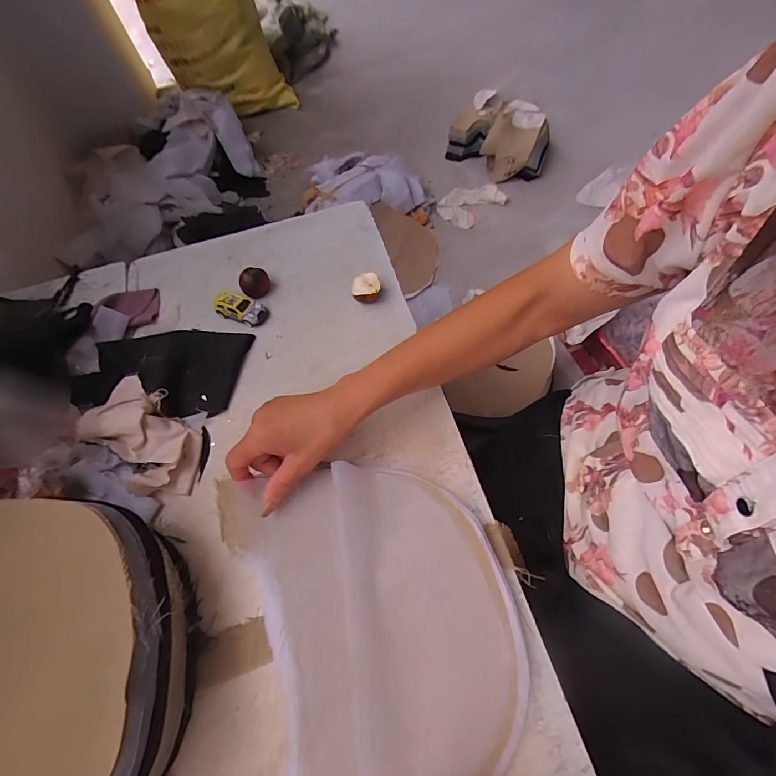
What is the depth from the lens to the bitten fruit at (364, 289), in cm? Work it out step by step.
Edges: (351, 288), (382, 288)
Actual size parallel to the image plane ≈ 3.7 cm
Size in pixels = 382 − 351 = 31 px
Focal length ≈ 410 px
Depth = focal length × actual size / size in pixels = 410 × 3.7 / 31 = 48.9 cm
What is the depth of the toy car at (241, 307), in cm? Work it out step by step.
Edges: (214, 300), (268, 317)
Actual size parallel to the image plane ≈ 6.8 cm
Size in pixels = √((268 − 214)² + (317 − 300)²) = 57 px
Depth = focal length × actual size / size in pixels = 410 × 6.8 / 57 = 48.9 cm
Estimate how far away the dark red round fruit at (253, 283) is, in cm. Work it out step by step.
Edges: (238, 283), (271, 283)
Actual size parallel to the image plane ≈ 4.1 cm
Size in pixels = 271 − 238 = 33 px
Depth = focal length × actual size / size in pixels = 410 × 4.1 / 33 = 50.9 cm
